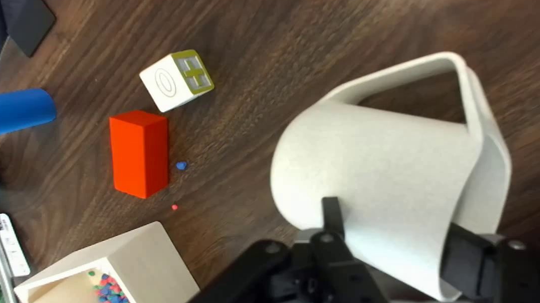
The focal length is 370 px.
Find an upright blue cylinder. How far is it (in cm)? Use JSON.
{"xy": [18, 113], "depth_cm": 30.0}
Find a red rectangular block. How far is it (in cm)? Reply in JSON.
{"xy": [136, 155], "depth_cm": 28.3}
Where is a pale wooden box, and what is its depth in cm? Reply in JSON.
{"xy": [151, 273], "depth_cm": 31.7}
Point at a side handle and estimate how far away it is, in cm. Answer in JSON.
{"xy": [407, 75], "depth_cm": 22.4}
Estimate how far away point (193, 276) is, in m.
0.356
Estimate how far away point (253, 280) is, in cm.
10.5
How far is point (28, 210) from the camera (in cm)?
39.6
